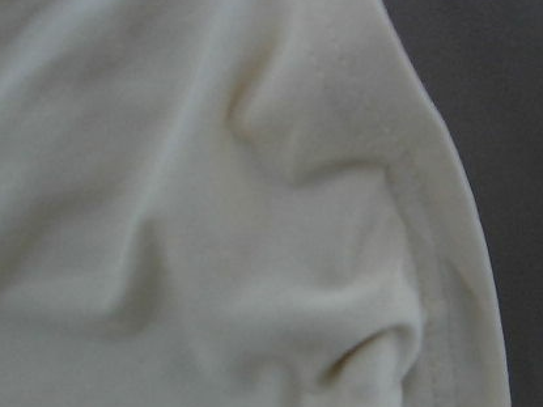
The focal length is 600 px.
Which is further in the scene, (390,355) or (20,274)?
(20,274)

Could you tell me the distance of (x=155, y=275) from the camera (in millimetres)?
162

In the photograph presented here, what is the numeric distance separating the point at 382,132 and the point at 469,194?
0.03 m

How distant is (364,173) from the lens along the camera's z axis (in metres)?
0.15

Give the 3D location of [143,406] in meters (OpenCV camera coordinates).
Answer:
(-0.035, 0.055, 0.166)

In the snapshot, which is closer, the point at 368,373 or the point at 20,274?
the point at 368,373

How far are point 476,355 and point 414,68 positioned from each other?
75 mm

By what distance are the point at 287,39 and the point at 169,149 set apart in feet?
0.14

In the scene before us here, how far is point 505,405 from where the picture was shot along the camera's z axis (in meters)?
0.15

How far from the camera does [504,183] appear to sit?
0.16m

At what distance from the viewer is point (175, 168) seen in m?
0.16

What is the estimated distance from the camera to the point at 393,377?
0.15 metres

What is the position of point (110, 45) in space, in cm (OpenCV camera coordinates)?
(-4.5, -4.4, 16.7)

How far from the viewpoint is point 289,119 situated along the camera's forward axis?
15.5 cm

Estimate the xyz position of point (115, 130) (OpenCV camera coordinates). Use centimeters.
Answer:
(-4.3, -2.0, 16.5)

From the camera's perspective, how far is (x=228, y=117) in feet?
0.52

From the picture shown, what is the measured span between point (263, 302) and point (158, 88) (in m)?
0.06

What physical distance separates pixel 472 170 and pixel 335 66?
4.6 cm

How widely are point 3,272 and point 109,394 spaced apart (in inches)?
1.77

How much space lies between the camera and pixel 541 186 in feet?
0.52
